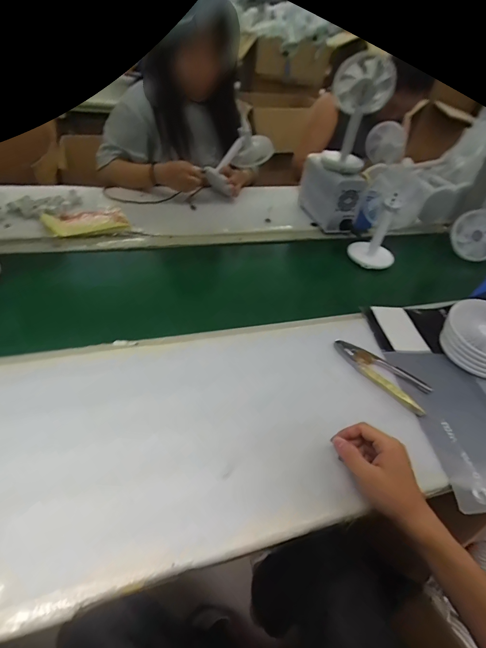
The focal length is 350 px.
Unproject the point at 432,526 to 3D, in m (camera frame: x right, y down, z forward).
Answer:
(0.197, 0.211, 0.361)

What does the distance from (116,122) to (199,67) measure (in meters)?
0.28

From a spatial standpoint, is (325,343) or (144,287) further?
(144,287)

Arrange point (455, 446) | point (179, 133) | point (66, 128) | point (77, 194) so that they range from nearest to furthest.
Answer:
point (455, 446) → point (77, 194) → point (179, 133) → point (66, 128)

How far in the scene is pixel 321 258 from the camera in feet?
3.04

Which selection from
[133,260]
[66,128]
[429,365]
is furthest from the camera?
[66,128]

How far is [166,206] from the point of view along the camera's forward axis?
1.01 meters

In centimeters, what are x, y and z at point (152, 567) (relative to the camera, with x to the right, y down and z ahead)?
(-9.7, 26.2, 37.3)

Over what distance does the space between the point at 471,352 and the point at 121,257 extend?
2.436ft

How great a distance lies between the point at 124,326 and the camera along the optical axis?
911mm

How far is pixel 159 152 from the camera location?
40.37 inches

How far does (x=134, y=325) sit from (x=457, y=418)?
2.422ft

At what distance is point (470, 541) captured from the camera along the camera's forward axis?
0.88 meters

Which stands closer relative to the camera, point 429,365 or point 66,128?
point 429,365

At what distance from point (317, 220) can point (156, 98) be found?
23.03 inches

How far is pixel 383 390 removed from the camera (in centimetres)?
54.3

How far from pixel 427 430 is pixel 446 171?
1.08 metres

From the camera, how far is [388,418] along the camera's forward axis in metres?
0.52

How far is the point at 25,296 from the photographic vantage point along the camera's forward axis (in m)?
0.81

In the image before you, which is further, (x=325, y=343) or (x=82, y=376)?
(x=325, y=343)

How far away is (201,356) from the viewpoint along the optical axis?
0.56m

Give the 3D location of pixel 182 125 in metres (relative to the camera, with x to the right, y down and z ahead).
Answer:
(-0.188, -0.618, 1.076)

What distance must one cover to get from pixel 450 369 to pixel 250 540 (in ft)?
1.42
